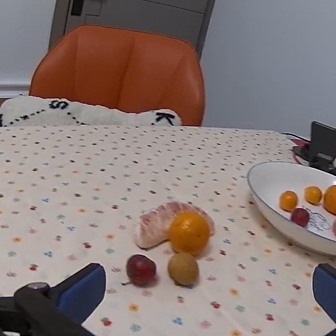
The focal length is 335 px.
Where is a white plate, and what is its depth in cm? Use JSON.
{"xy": [268, 176], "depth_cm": 44.8}
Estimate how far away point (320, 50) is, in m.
1.19
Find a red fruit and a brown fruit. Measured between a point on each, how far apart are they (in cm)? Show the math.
Red fruit: at (141, 269), depth ≈ 24.7 cm
Brown fruit: at (183, 268), depth ≈ 26.1 cm
Gap in the image plane ≈ 3.1 cm
Depth gap = 26.1 - 24.7 = 1.4 cm
Distance = √(gap in the image plane² + depth gap²) = √(3.1² + 1.4²) = 3.4 cm
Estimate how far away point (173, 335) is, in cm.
21.9
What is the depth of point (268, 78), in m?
1.45
